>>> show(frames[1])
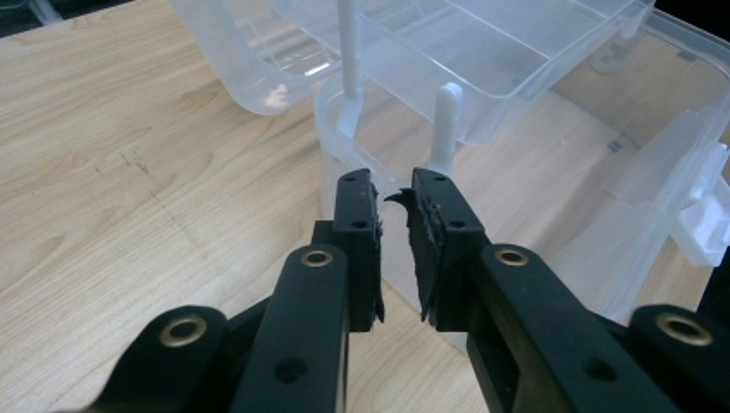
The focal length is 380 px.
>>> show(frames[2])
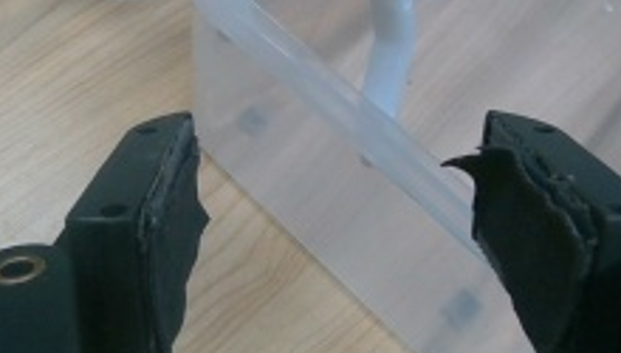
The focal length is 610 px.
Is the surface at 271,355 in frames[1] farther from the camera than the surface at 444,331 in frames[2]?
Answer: No
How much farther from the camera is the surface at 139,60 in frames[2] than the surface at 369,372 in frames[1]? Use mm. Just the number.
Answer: 46
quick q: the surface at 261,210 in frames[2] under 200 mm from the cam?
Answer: No
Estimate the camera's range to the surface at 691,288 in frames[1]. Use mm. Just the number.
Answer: 291
